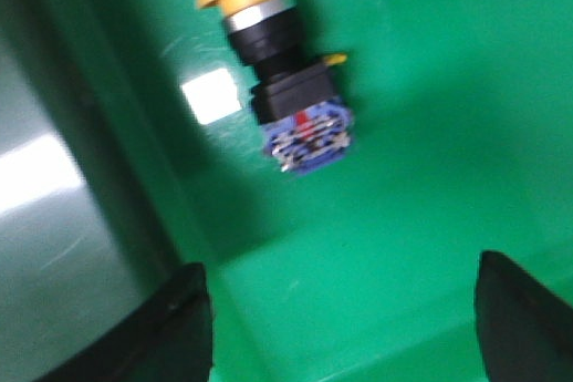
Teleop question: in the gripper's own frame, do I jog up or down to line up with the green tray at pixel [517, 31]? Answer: Up.
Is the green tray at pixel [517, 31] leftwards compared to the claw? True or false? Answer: False.
